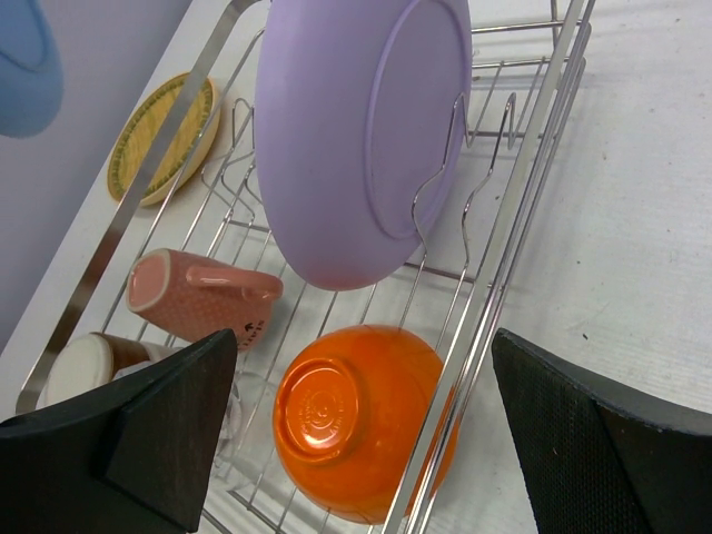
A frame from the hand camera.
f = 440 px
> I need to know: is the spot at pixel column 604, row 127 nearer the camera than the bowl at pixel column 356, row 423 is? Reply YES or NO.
NO
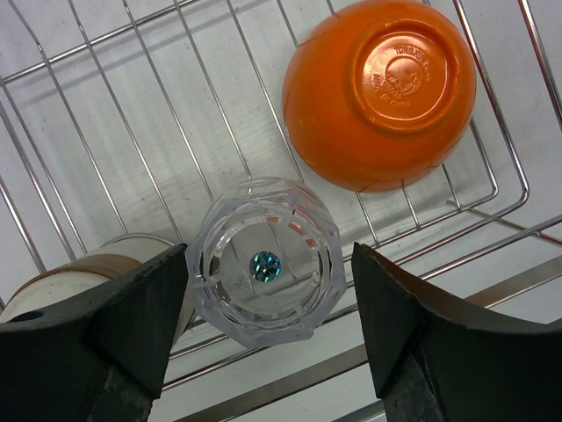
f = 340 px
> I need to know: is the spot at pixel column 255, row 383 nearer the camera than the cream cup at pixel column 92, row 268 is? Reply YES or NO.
NO
